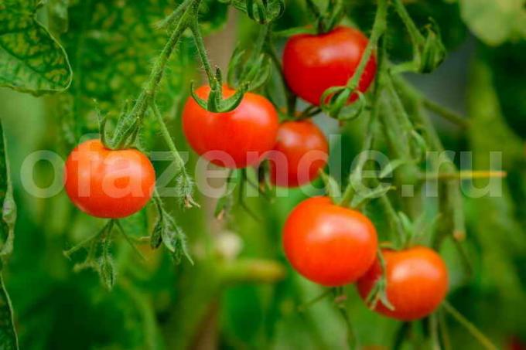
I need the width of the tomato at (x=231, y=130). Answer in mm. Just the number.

36

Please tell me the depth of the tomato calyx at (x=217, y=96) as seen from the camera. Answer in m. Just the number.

0.461

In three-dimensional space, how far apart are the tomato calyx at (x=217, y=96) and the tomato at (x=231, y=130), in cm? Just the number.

3.4

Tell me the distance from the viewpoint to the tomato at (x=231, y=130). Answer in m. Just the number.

0.493

